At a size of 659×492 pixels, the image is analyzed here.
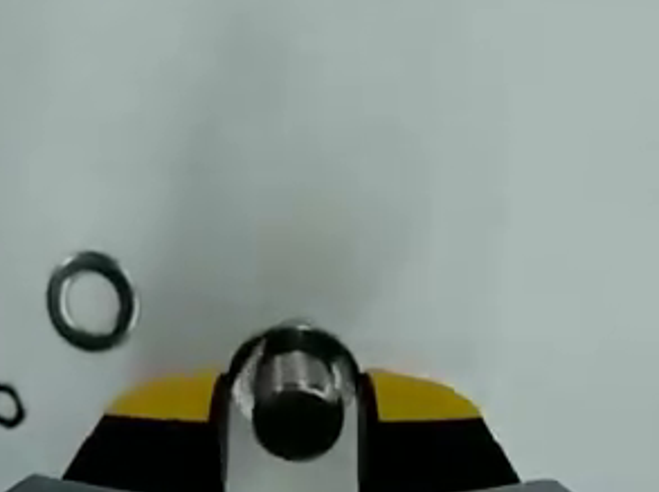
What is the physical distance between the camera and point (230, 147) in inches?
6.19

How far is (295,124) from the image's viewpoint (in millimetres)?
160

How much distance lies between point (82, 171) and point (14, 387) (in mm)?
87

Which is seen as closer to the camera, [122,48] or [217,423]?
[217,423]

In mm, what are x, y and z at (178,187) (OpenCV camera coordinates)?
(-51, -19, 155)

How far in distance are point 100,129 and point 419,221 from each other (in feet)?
0.386

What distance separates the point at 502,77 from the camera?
169 mm

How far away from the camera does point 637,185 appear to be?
0.174m

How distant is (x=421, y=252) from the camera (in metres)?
0.162

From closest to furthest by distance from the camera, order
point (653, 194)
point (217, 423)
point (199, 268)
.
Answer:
point (217, 423) → point (199, 268) → point (653, 194)

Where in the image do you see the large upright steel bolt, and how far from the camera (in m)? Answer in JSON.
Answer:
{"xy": [298, 389], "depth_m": 0.095}

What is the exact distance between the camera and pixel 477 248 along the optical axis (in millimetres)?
164

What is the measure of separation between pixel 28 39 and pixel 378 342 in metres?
0.178

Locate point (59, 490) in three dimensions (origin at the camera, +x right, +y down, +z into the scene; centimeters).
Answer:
(-3.7, 3.8, 5.6)

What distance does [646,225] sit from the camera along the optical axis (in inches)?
6.82

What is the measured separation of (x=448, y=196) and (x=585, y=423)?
11.2 cm

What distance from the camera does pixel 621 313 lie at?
17.0 centimetres
